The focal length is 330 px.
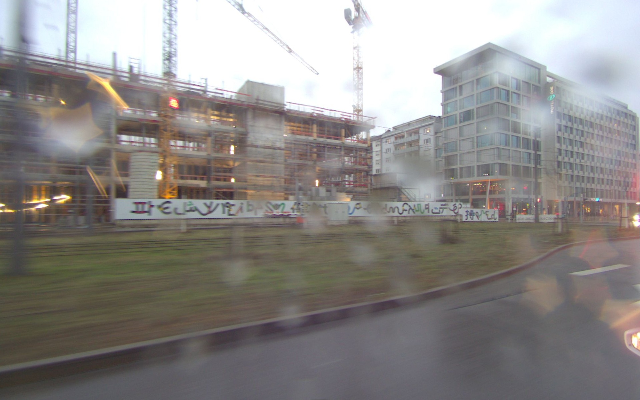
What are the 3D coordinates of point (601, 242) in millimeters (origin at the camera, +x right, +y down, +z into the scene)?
(11147, 1554, 13100)

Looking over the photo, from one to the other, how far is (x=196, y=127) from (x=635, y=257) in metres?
44.9

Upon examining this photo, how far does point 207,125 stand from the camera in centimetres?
4384

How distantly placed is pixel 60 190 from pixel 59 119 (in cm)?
882

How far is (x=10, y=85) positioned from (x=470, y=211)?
187 feet

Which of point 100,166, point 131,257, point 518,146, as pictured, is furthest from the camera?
point 518,146

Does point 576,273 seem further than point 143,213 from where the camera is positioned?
No

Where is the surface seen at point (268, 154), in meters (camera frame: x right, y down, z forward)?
(-7.96, -6.72, 48.17)

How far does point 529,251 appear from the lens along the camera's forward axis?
967 centimetres

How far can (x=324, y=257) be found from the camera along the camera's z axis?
8.85 meters

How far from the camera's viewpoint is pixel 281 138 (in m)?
49.4

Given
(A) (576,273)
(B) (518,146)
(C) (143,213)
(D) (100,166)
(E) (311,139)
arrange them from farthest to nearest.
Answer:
(B) (518,146) → (E) (311,139) → (D) (100,166) → (C) (143,213) → (A) (576,273)

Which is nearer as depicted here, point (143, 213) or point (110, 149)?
point (143, 213)

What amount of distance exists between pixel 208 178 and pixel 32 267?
3733cm

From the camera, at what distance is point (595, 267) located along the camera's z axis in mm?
7997

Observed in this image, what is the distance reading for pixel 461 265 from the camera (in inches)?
292

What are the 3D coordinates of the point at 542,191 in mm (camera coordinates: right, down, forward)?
(52465, -2470, 78213)

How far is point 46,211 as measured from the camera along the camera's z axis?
138 feet

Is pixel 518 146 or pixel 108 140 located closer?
pixel 108 140

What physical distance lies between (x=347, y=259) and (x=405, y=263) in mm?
1460

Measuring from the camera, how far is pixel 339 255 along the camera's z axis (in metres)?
9.59

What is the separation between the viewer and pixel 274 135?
48.8 m

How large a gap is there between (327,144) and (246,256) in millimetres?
47667
